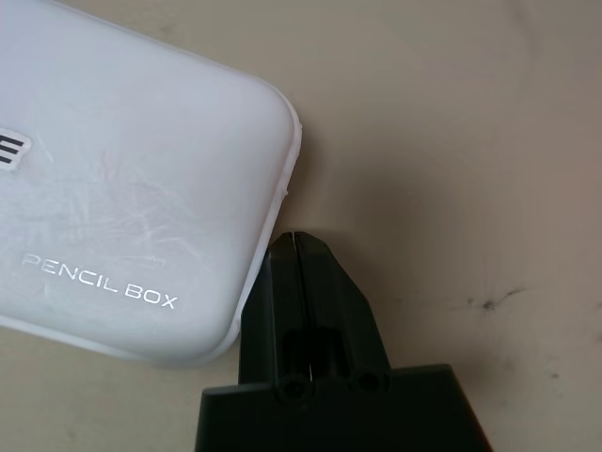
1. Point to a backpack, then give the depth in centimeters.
I don't see a backpack.
